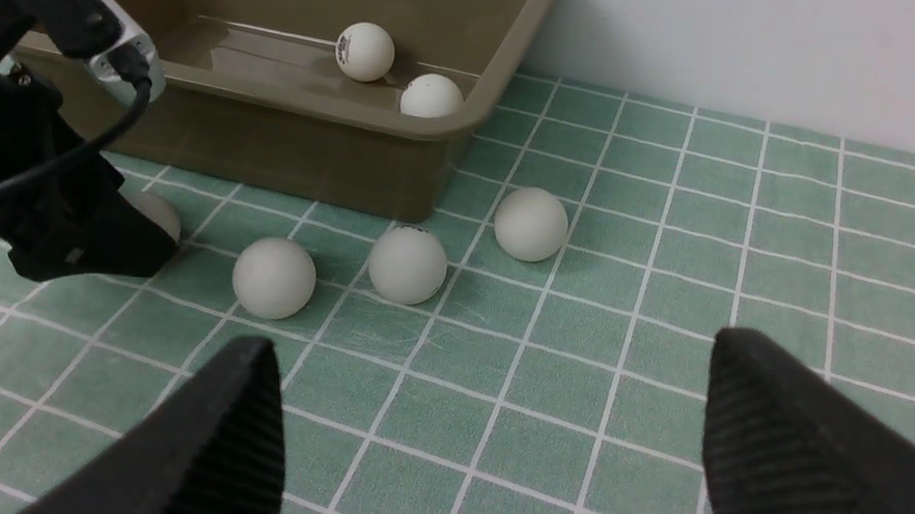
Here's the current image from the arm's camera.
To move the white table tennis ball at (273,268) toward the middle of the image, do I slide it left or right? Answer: right
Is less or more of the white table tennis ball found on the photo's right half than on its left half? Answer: less
